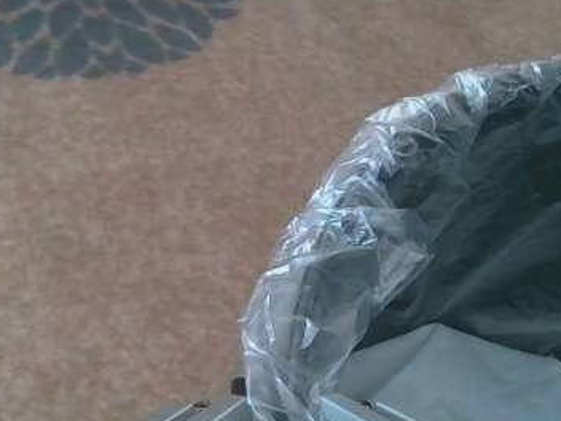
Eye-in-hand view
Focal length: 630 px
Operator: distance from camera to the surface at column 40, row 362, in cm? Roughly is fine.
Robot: Approximately 41 cm
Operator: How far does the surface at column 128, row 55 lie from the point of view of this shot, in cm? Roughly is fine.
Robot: Approximately 59 cm
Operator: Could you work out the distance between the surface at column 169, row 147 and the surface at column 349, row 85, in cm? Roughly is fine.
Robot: Approximately 20 cm
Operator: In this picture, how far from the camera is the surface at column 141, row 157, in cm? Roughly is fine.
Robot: Approximately 53 cm
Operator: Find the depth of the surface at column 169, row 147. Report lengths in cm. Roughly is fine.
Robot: Approximately 54 cm
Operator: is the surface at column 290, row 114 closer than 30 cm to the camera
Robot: No
